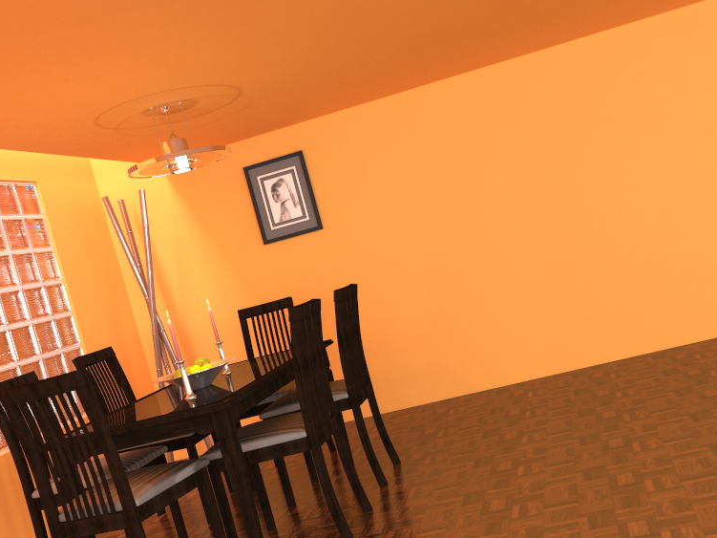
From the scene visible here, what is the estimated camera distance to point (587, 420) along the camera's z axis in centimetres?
346

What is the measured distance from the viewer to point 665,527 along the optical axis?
7.17 feet

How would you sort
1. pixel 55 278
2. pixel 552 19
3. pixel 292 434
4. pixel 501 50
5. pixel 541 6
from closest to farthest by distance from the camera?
pixel 292 434 < pixel 541 6 < pixel 552 19 < pixel 501 50 < pixel 55 278

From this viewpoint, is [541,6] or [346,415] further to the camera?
[346,415]

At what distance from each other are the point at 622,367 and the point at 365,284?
4.86ft

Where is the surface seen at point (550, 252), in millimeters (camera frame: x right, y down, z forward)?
(1043, -88, 4553)

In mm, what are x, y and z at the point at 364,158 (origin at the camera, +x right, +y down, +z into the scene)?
(34, -617, 4745)

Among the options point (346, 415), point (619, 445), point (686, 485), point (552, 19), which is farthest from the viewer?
point (346, 415)

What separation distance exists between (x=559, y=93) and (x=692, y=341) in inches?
59.1

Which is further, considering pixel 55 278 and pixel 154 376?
pixel 154 376

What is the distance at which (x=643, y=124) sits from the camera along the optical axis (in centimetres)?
439

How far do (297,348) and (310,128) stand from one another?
227 centimetres

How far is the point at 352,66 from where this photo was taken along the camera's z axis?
147 inches

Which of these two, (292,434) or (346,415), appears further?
(346,415)

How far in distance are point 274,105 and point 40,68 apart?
5.21 ft

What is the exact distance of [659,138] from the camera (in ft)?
14.4

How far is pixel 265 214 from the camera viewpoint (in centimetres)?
488

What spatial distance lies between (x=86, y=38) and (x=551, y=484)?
2013 millimetres

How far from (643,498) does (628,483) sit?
0.16 m

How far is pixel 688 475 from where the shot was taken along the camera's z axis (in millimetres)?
2517

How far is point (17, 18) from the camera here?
2.24 meters

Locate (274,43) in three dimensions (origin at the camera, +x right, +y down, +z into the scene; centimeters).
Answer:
(-30, -80, 306)

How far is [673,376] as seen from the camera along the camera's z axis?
3813mm
